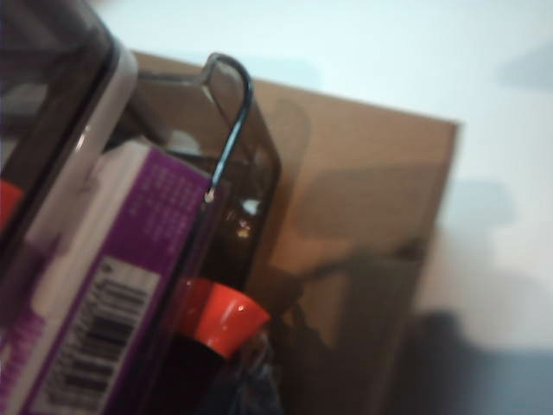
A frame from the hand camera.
What depth does the camera see the point at (143, 20) at?
Options: 35.8 cm | 147.6 cm | 72.7 cm | 299.9 cm
35.8 cm

Can you estimate how far the point at (483, 26) is from the point at (462, 302)?
Options: 19.0 cm | 8.5 cm | 12.7 cm | 5.7 cm
19.0 cm

Is the point at (483, 26) further away from the camera than the point at (462, 302)?
Options: Yes | No
Yes

Depth reading at the point at (489, 129)?
Options: 23.3 cm | 33.3 cm
23.3 cm

The point at (143, 20) and the point at (489, 129): distance?
Options: 10.1 cm | 30.4 cm | 17.6 cm
30.4 cm

How far does the camera sit from the point at (534, 341)?
Options: 81.0 cm | 38.4 cm | 18.2 cm | 8.6 cm
18.2 cm

